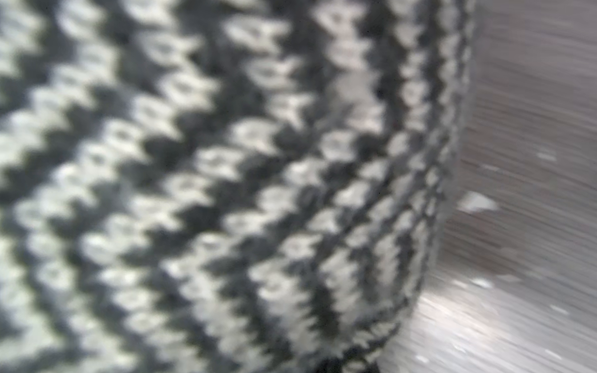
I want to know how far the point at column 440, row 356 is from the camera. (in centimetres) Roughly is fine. Looks like 13cm.
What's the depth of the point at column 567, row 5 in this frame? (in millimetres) The depth is 90mm.
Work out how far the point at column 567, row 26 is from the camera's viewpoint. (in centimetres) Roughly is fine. Its depth is about 9cm.
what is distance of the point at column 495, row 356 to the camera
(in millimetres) That's 122mm.
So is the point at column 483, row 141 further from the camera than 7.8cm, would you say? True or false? True.
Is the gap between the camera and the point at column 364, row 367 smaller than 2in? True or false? False.
